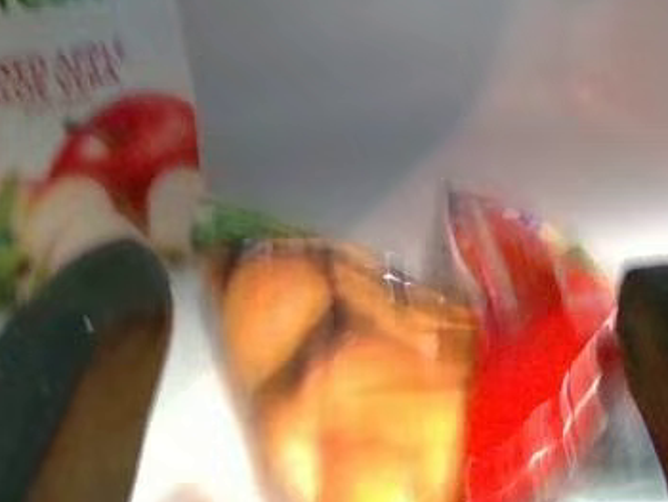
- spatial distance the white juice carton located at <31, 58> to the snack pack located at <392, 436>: 0.11 meters
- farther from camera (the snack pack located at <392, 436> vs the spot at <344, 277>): The spot at <344, 277>
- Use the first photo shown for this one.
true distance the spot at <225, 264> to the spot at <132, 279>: 0.08 meters
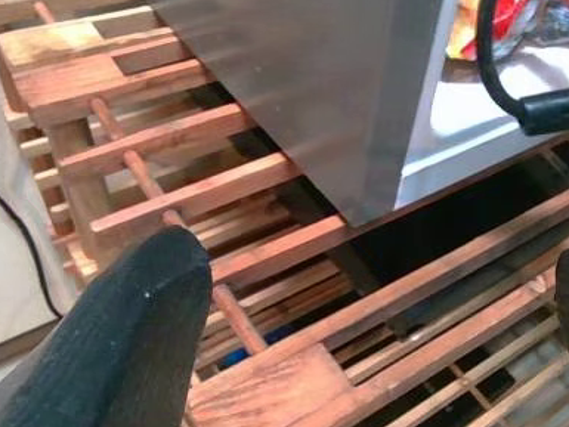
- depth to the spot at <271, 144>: 0.31 meters
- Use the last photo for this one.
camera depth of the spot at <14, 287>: 0.80 meters
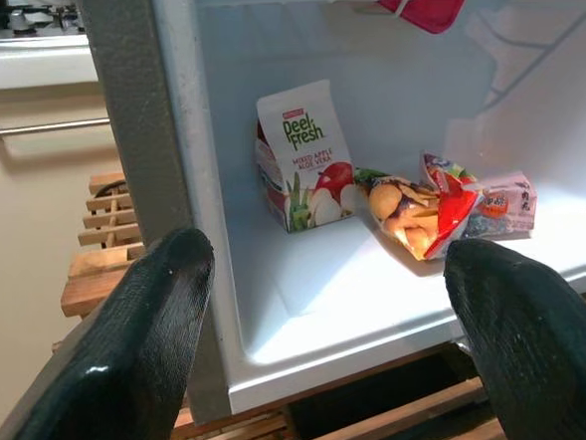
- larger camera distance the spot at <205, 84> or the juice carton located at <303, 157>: The juice carton located at <303, 157>
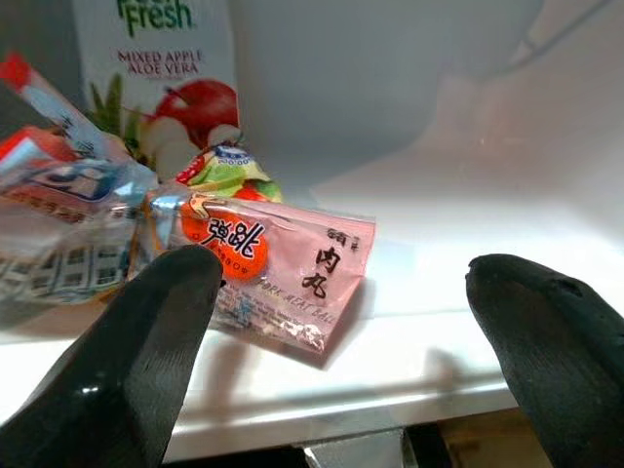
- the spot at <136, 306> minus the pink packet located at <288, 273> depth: -0.06 meters
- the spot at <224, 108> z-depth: 0.19 meters
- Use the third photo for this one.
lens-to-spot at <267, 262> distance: 0.32 meters
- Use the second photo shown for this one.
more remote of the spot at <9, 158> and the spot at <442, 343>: The spot at <9, 158>
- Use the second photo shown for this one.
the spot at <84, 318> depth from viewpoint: 0.07 meters
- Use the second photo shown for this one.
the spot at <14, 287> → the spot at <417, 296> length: 0.69 meters
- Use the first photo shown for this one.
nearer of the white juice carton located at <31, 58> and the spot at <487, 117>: The white juice carton located at <31, 58>
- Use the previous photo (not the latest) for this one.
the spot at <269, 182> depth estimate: 0.36 meters
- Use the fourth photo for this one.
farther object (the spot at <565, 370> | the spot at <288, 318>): The spot at <288, 318>
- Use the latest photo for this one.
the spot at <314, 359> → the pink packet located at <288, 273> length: 0.03 meters
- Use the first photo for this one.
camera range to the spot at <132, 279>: 0.09 meters
